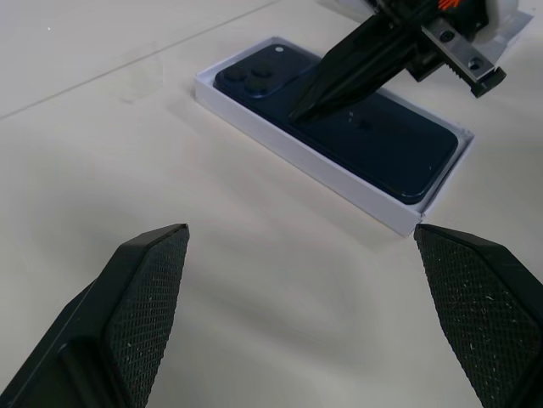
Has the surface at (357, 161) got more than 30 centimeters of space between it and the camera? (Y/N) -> N.
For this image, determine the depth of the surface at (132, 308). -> Roughly 6.5 centimeters.
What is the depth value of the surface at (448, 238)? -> Roughly 8.7 centimeters.
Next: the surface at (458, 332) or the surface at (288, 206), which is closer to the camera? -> The surface at (458, 332).
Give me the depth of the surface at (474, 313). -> Roughly 7.3 centimeters.
